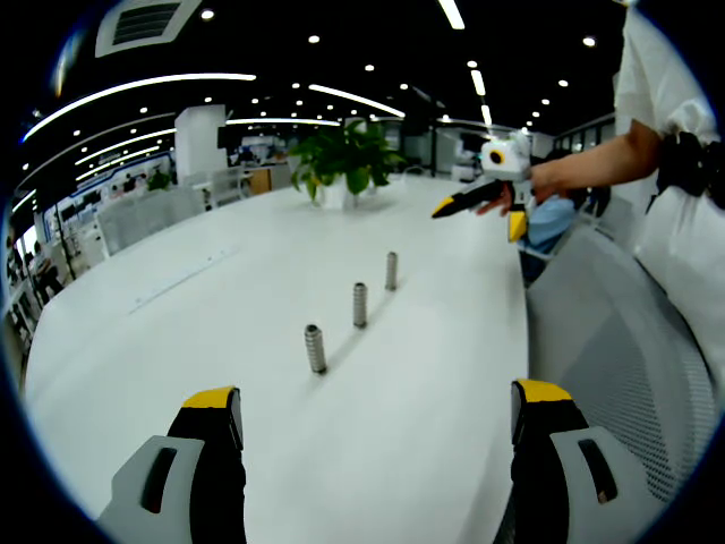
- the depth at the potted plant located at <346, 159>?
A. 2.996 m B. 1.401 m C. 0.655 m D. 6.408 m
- C
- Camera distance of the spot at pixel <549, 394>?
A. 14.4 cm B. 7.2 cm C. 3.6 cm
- B
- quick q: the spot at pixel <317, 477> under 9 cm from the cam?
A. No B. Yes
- A
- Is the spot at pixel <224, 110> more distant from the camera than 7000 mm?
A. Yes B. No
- B
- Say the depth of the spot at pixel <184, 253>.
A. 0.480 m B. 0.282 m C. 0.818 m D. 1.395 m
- A
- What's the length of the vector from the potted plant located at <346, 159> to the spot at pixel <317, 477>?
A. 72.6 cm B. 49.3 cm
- A
